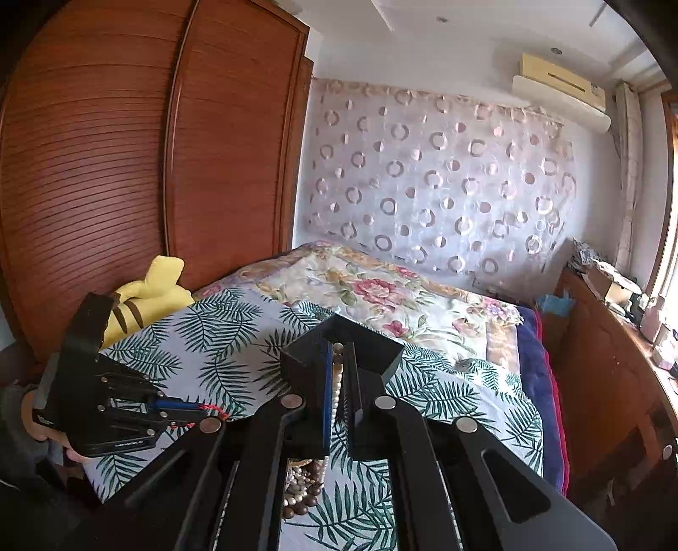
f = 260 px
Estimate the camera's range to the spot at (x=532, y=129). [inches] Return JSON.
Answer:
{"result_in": 51}
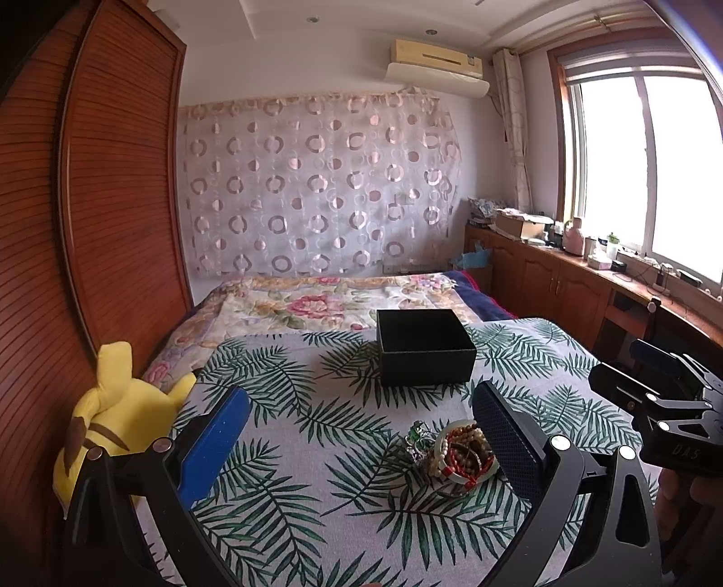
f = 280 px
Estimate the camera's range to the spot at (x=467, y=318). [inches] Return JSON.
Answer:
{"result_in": 45}
